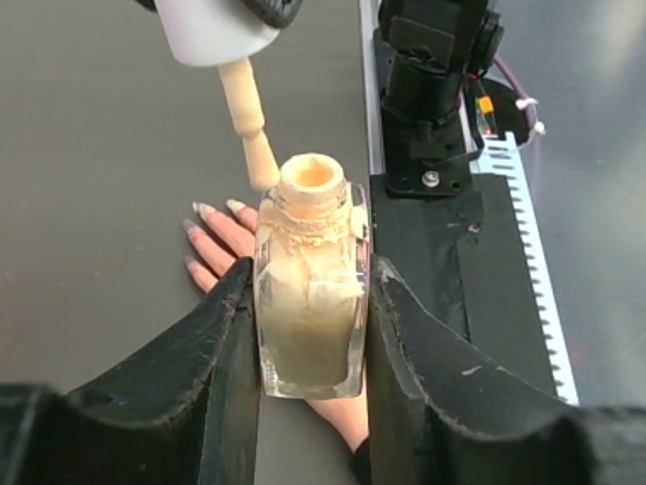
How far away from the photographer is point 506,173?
545 mm

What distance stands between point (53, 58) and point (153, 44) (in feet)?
0.288

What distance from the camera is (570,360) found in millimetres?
459

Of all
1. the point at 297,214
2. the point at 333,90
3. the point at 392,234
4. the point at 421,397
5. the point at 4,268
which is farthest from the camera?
the point at 333,90

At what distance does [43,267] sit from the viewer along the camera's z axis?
454 mm

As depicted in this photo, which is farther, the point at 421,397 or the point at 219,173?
the point at 219,173

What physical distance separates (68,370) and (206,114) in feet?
0.776

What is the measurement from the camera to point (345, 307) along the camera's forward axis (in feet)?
0.375

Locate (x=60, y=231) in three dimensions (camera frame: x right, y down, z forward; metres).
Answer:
(-0.189, -0.008, 0.471)

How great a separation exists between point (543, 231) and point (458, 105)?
0.125 metres

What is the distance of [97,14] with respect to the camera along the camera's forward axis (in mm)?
603

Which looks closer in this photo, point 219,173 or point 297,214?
point 297,214

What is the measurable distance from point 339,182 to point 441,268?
0.384 m

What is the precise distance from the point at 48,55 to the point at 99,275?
0.768 feet

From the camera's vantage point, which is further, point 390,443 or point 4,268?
point 4,268

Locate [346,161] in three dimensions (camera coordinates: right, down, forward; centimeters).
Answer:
(1.9, -6.6, 53.7)

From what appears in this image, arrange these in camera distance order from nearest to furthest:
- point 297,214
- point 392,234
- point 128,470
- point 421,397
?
point 128,470 < point 421,397 < point 297,214 < point 392,234

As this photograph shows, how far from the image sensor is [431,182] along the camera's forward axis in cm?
52.2

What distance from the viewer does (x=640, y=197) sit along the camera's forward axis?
1.795 feet

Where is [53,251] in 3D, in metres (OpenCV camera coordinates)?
(-0.189, 0.006, 0.462)

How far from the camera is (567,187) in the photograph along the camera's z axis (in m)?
0.545

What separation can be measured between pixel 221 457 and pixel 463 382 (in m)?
0.031

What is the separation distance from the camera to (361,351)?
4.88 inches
